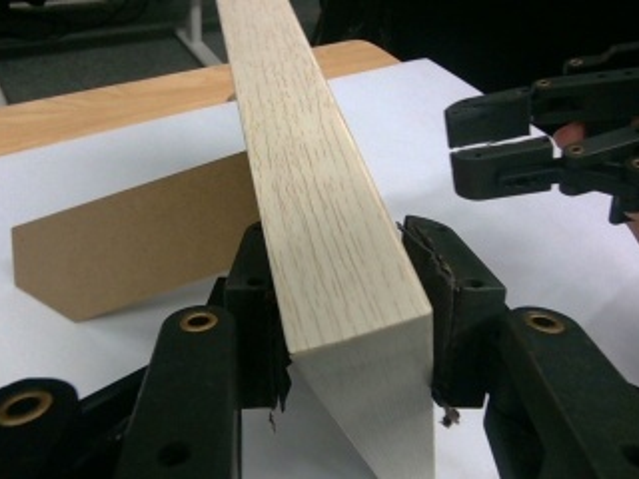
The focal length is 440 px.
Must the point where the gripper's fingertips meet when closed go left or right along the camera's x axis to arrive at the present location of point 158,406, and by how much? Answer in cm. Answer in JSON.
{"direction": "left", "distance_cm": 2.6}

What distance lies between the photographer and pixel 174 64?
1678mm

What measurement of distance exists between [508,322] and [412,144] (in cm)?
37.7

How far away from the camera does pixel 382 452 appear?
0.330 ft

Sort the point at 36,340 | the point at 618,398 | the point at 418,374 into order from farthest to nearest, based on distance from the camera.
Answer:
the point at 36,340
the point at 418,374
the point at 618,398

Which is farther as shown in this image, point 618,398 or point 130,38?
point 130,38

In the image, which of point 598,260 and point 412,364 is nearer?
point 412,364

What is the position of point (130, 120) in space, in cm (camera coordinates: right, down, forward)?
(-18.0, -11.3, 40.7)

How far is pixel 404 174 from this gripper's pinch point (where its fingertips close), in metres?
0.296

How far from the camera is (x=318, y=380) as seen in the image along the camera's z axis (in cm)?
7.0

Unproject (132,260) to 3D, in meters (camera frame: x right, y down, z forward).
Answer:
(-0.103, 0.012, 0.235)

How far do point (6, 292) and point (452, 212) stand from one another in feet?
1.064

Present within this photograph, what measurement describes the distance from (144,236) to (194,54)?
174.0 centimetres

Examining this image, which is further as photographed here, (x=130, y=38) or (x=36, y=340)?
(x=130, y=38)

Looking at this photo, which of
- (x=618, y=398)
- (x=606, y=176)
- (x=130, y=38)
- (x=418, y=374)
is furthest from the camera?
(x=130, y=38)

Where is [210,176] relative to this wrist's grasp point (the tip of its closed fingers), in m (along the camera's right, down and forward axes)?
(-0.064, -0.041, 0.114)

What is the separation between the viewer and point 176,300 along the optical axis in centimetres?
26.5

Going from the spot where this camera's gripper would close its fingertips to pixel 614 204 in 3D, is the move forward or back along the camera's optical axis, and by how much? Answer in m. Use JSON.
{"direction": "forward", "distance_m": 0.078}

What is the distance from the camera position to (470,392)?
80mm

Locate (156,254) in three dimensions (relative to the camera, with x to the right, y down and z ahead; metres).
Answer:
(-0.089, 0.008, 0.233)

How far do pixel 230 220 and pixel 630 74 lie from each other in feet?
0.638

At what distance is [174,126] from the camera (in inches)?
14.99

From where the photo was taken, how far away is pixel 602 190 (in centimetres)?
17.8

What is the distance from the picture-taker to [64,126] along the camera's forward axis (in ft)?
1.263

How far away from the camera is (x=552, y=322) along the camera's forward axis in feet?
0.237

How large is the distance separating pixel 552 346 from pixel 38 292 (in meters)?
0.267

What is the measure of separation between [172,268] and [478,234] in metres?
0.244
